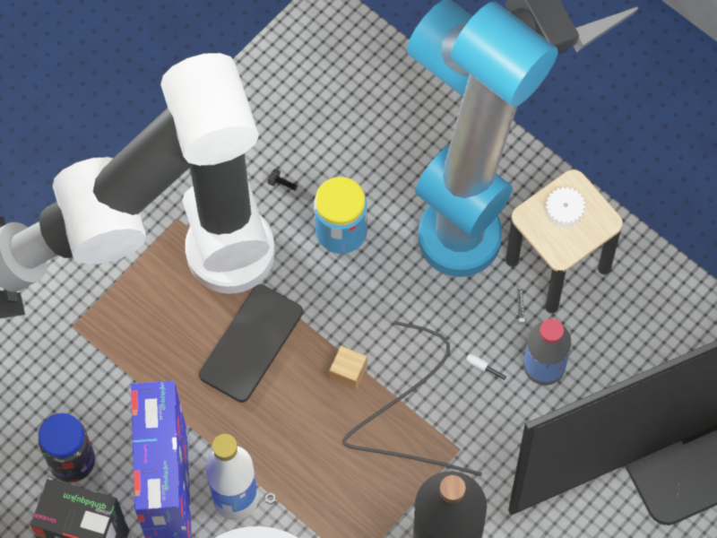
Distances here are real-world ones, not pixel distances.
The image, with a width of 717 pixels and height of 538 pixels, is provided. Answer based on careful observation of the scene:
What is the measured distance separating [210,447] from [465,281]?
1.378ft

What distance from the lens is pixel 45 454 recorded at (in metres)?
2.892

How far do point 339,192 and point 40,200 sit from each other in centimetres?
126.2

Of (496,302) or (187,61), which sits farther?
(496,302)

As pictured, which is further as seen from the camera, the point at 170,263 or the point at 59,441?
the point at 170,263

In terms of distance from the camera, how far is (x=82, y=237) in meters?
2.731

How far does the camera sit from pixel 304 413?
9.885ft

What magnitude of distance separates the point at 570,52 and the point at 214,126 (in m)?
1.737

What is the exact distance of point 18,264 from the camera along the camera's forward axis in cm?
283.7

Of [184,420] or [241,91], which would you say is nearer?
[241,91]

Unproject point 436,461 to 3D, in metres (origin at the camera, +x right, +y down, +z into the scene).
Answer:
(0.104, 0.256, 2.982)

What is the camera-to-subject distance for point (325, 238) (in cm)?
305.8

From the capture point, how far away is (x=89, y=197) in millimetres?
2740

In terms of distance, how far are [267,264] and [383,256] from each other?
163mm

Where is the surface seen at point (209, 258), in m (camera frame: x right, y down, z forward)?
(-0.197, -0.014, 2.964)

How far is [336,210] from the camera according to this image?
118.20 inches

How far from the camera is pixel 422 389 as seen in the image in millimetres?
3025

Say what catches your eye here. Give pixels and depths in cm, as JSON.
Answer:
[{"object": "box", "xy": [160, 461], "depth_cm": 278.1}, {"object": "jar", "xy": [341, 215], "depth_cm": 299.9}]
